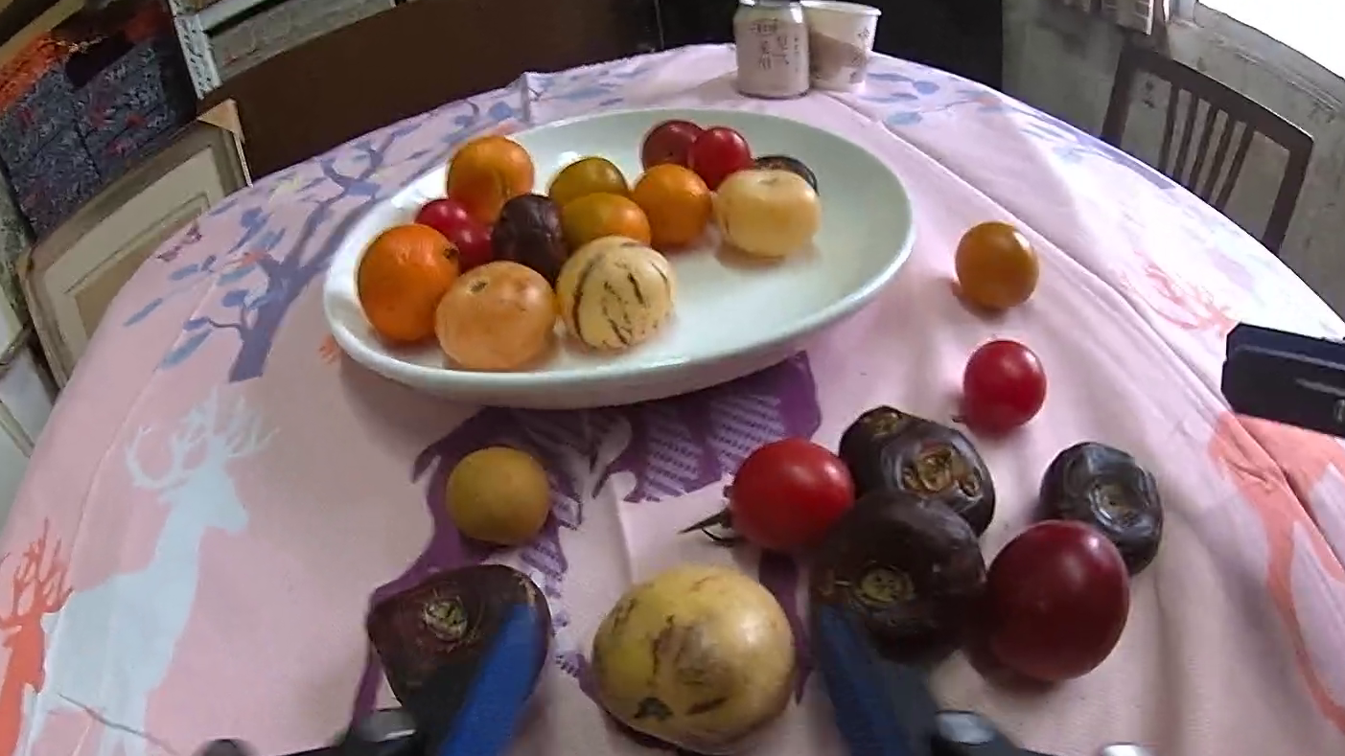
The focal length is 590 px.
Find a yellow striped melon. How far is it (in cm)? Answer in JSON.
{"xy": [695, 661], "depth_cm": 10.2}
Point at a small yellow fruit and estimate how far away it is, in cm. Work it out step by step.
Pixel: (498, 495)
Opposite edges: (498, 446), (498, 547)
Size in pixels = 547 - 446 = 101 px
True size ~ 2.8 cm
Depth = focal length * true size / size in pixels = 590 * 2.8 / 101 = 16.4 cm
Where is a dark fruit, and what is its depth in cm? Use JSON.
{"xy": [439, 628], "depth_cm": 12.3}
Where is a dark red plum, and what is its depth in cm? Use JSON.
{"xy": [1055, 601], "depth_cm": 10.6}
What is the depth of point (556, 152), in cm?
30.9
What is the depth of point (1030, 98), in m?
1.178
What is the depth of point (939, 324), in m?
0.211
